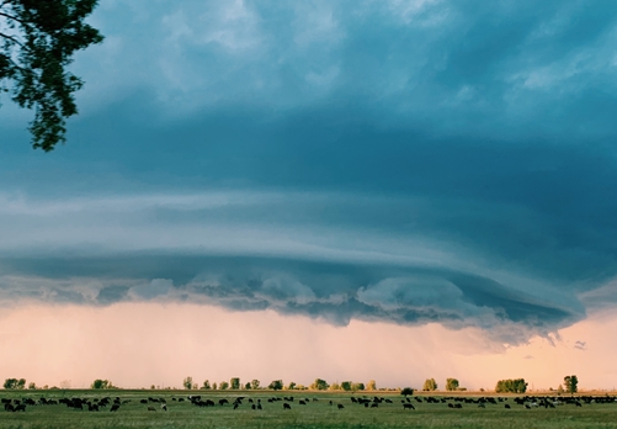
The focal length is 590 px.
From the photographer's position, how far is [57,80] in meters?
21.1

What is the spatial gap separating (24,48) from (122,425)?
3445 cm

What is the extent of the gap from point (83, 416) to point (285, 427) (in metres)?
26.2

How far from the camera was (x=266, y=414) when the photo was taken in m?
69.6

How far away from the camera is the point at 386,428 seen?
155 feet

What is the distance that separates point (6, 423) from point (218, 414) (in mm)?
24312

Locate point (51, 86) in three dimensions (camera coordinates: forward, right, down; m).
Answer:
(21.41, -9.63, -4.76)

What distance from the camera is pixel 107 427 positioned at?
45.7 metres

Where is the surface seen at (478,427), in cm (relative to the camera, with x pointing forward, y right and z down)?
(4768, 1341, 1684)

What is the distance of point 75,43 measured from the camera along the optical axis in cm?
2189

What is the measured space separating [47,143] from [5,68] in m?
3.47

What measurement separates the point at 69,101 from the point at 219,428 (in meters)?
30.7

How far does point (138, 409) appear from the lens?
7876 cm

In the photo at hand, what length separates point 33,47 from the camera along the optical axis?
21717 millimetres

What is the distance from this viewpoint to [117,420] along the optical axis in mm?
53471

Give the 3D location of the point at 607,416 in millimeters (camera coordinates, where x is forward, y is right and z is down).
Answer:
(70718, 34680, 23397)

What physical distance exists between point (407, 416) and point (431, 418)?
6095 millimetres

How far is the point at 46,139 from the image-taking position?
2187 cm
